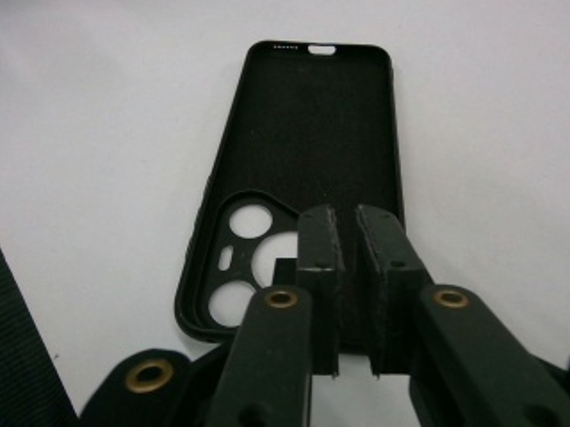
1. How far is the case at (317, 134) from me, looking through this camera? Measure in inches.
7.4 inches
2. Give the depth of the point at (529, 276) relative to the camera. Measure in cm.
14.0 centimeters
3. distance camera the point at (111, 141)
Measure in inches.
7.7 inches
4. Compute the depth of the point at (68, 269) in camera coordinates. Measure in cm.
15.8 centimeters
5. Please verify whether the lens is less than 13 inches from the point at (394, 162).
yes
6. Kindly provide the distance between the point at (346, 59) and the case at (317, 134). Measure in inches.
2.4 inches
